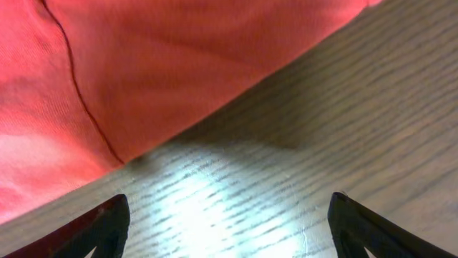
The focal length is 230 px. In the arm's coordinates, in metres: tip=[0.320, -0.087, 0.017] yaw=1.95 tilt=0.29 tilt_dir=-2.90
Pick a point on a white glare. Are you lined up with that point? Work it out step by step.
White glare: at (210, 211)
Spot straight below the gripper: (224, 185)
Offset right in the picture ≈ -0.008 m
Offset up in the picture ≈ -0.015 m
Picture right, in the arm's axes = (cos(yaw), sin(yaw)) = (cos(1.95), sin(1.95)) = (-0.370, 0.929)
Picture up, in the arm's axes = (-sin(yaw), cos(yaw)) = (-0.929, -0.370)
Move = offset right × picture right + offset up × picture up = -0.008 × (-0.370, 0.929) + (-0.015) × (-0.929, -0.370) = (0.017, -0.002) m
New position = tip + move = (0.320, -0.087) + (0.017, -0.002) = (0.337, -0.089) m
Length of the move = √(0.017² + (-0.002)²) = 0.017 m
Lined up (within 0.02 m)? 0.017 < 0.02, so yes
